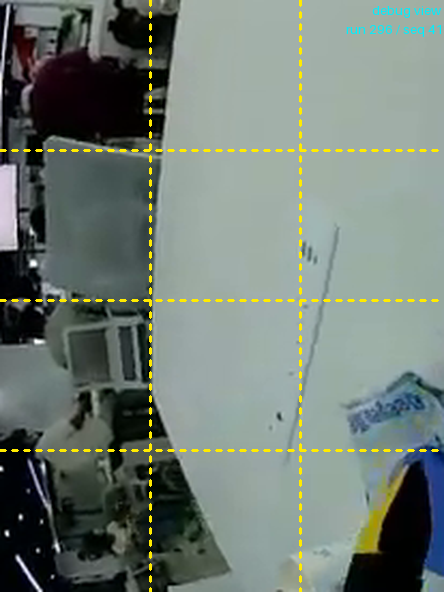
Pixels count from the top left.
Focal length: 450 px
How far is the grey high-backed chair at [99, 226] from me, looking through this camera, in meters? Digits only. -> 1.136
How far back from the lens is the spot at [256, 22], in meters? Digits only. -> 0.476
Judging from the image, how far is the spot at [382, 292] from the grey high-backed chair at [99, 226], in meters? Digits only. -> 0.937
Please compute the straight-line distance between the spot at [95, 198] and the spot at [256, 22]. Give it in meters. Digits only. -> 0.715
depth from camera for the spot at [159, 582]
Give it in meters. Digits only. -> 4.573
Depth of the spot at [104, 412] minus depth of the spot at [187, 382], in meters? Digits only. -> 3.103
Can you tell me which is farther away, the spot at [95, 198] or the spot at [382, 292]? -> spot at [95, 198]
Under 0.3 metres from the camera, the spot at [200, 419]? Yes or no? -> No
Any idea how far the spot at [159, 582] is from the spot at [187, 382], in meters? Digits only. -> 4.966
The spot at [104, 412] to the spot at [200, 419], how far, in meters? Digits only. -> 3.434
